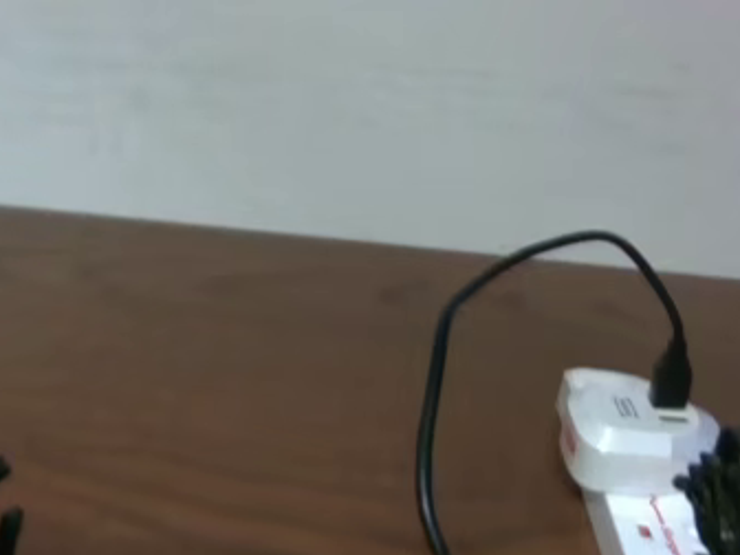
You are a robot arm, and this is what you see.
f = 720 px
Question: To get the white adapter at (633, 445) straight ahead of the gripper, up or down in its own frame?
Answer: You'd move down.

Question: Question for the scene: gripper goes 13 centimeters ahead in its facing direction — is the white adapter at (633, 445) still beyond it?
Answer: Yes.

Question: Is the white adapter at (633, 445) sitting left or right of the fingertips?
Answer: Right, that's it.

